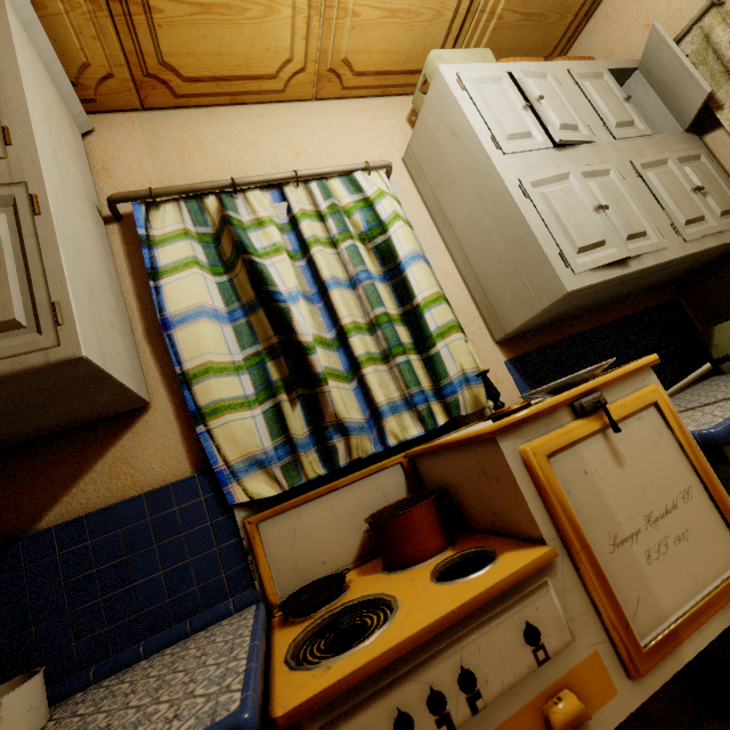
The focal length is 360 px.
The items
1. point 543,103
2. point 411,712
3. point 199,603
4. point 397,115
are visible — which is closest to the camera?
point 411,712

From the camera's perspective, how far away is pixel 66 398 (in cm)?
99

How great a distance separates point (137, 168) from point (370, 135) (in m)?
1.16

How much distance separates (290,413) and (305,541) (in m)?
0.44

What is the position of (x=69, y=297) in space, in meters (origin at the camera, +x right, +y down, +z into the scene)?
(-0.71, -0.16, 0.87)

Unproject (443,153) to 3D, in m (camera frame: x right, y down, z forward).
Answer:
(0.36, -0.97, 1.67)

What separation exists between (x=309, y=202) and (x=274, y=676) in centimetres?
165

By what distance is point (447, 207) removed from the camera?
1.75 metres

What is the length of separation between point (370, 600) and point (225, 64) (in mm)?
2176

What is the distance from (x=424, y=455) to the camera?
1.27 meters

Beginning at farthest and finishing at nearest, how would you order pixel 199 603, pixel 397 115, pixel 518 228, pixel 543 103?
1. pixel 397 115
2. pixel 543 103
3. pixel 518 228
4. pixel 199 603

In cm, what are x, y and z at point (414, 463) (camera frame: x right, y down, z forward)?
(19, 37, 138)

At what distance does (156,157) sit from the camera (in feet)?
5.34

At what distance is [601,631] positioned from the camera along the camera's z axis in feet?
2.54

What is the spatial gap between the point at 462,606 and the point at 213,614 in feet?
2.66

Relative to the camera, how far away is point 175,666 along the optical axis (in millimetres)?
880

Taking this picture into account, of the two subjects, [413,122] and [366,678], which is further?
[413,122]

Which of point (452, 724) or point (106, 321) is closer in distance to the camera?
point (452, 724)

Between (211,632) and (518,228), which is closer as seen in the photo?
(211,632)

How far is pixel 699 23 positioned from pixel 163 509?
3013mm

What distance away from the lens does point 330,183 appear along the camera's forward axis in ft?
5.61

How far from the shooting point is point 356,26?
171 cm

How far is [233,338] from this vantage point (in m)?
1.42
